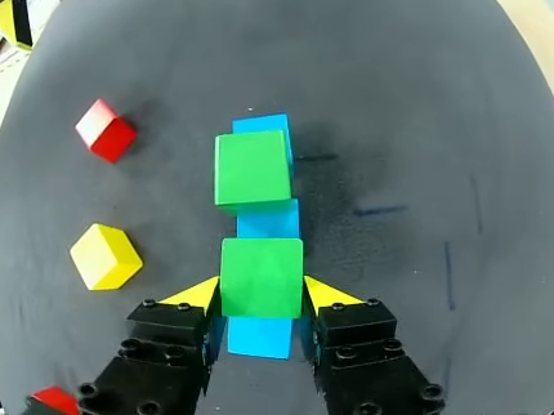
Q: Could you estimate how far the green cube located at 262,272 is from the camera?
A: 0.085 metres
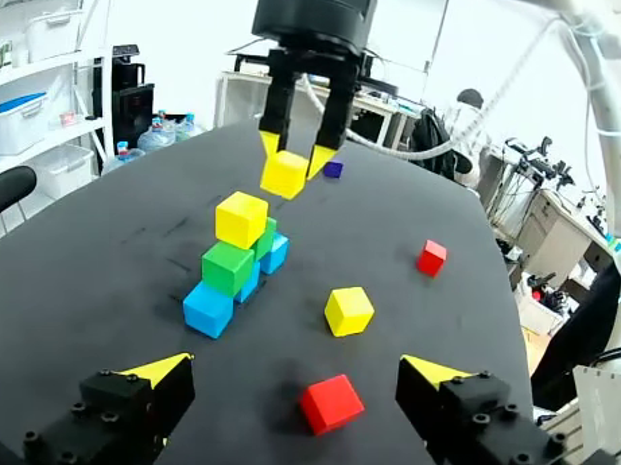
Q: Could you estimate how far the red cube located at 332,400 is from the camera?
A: 0.168 metres
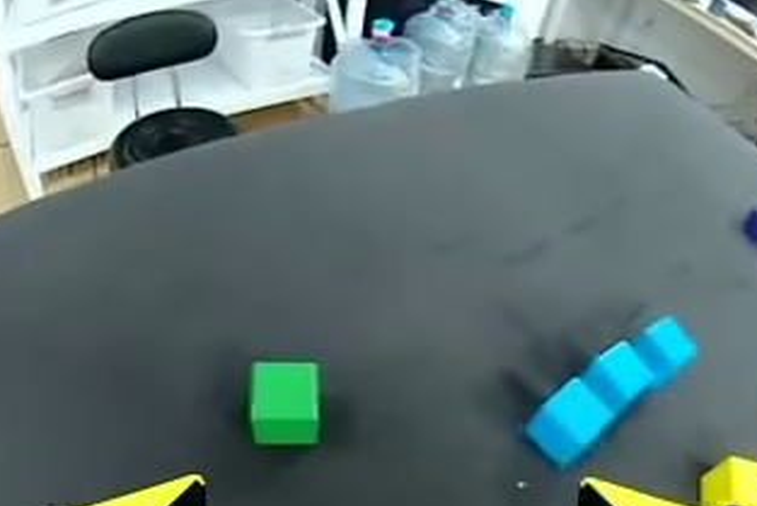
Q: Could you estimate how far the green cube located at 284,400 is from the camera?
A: 0.225 metres
